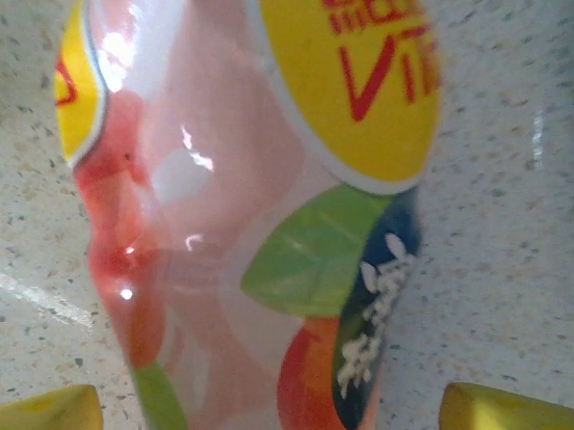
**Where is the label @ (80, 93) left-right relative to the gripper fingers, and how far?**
About 30 mm left.

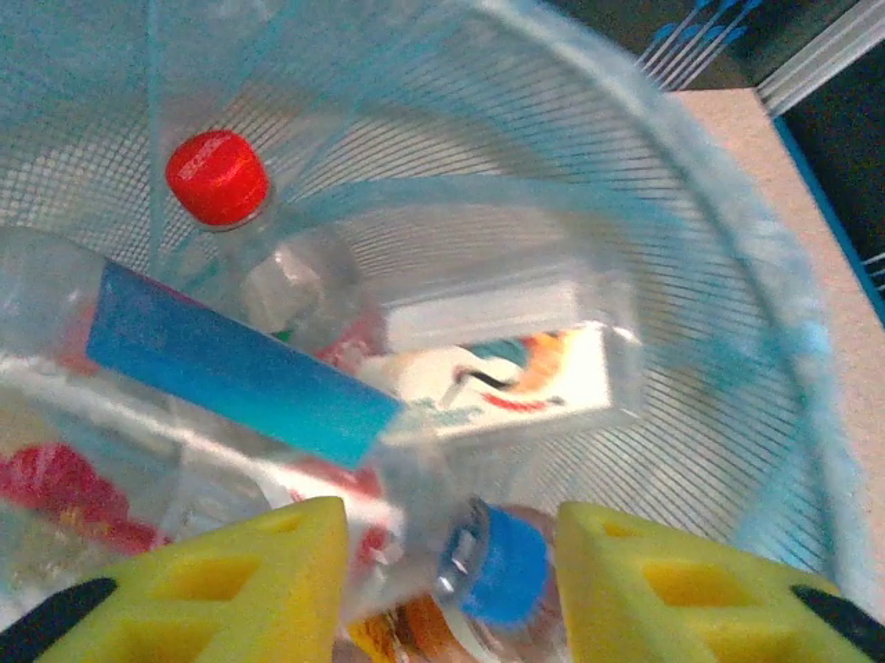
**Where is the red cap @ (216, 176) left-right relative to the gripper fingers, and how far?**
About 75 mm left.

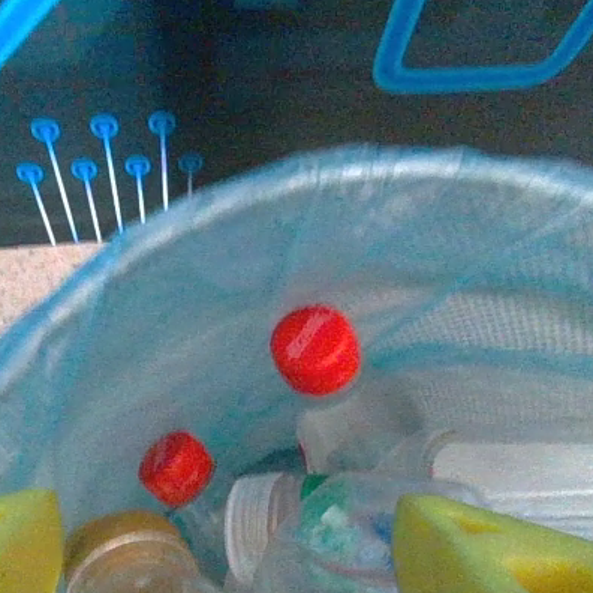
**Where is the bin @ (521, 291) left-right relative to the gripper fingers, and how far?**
About 92 mm right.

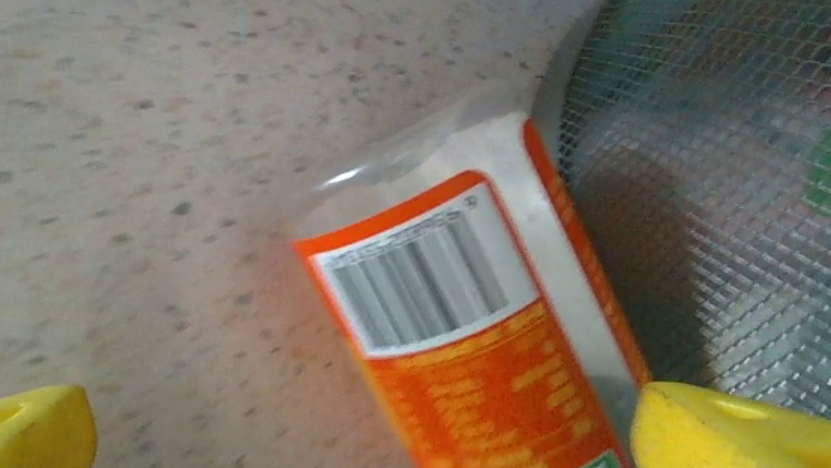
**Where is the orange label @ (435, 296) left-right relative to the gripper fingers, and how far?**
About 13 mm right.

